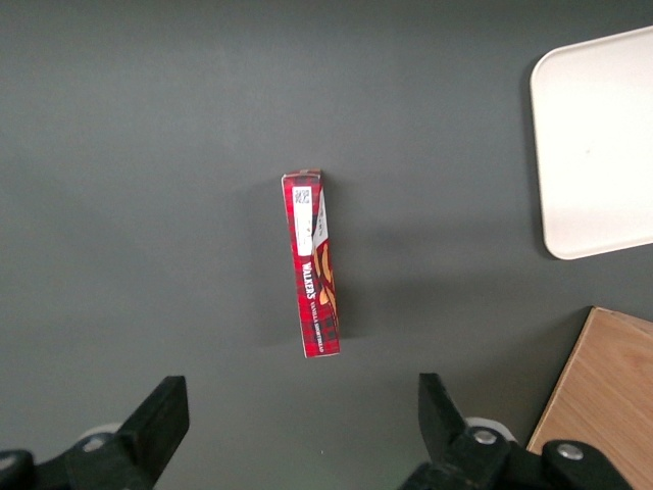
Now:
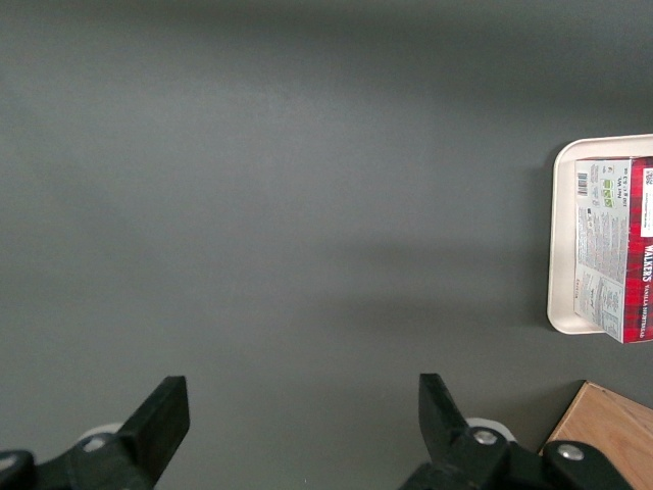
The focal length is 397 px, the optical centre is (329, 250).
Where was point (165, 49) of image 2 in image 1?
[100, 17]
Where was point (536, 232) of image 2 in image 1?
[521, 157]
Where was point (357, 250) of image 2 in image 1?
[338, 205]
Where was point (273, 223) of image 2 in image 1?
[246, 188]
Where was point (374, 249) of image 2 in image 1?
[356, 201]
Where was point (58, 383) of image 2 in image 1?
[52, 391]
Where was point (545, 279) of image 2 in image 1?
[537, 206]
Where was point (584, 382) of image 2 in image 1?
[591, 308]
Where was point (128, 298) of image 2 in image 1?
[108, 292]
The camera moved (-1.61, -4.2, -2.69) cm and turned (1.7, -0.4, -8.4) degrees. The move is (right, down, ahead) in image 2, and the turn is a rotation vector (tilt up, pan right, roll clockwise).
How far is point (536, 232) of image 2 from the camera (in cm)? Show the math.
In image 1: (521, 157)
Lens distortion: small
With the camera's turn undone = (521, 157) rotated by (-1.7, 0.4, 8.4) degrees = (534, 198)
Disparity in y = 198 - 232 = -34 px
Pixels from centre = 198 - 250 = -52 px
Depth = (focal length * move down - pixels from centre * move ahead) / disparity = (397 * (-4.2) - (-52) * (-2.69)) / (-34) = (-1667.4 - 139.88) / (-34) = -1807.28 / (-34) = 53.2 cm
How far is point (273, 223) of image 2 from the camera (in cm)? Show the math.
In image 1: (246, 188)
Lens distortion: small
With the camera's turn undone = (246, 188) rotated by (-1.7, 0.4, 8.4) degrees = (258, 189)
Disparity in y = 189 - 223 = -34 px
Pixels from centre = 189 - 250 = -61 px
Depth = (focal length * move down - pixels from centre * move ahead) / disparity = (397 * (-4.2) - (-61) * (-2.69)) / (-34) = (-1667.4 - 164.09) / (-34) = -1831.49 / (-34) = 53.9 cm
